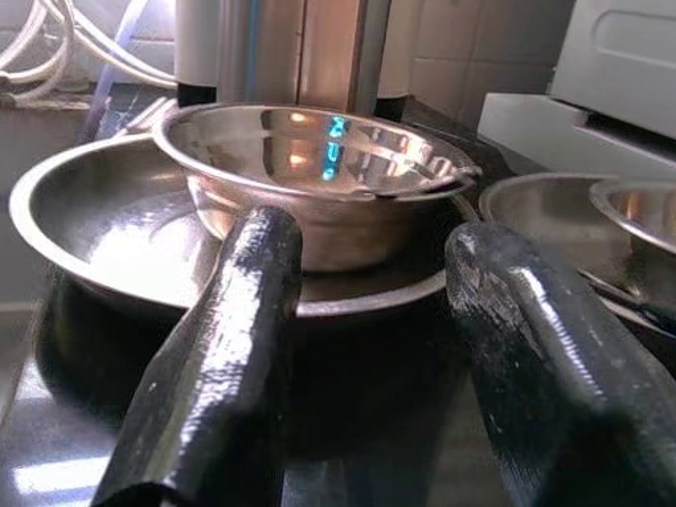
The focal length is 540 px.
Relative to the camera, the wide steel plate located at (84, 216) sits at a depth of 22.8 cm.
Straight-line distance, point (417, 208) to point (589, 77): 35.3 cm.
Of point (12, 50) and point (266, 163), the camera is closer to point (266, 163).
The range from the camera to point (394, 93) is 47.1 cm.
From the viewpoint of this photo, point (589, 77) is 46.5 cm away.
Relative to the camera, point (417, 208) is deeper than point (324, 503) by 5.9 cm.
distance from point (12, 50) to the wide steel plate located at (84, 216) is roughly 34.2 cm
The distance from the camera to point (220, 147) is 26.8 cm.
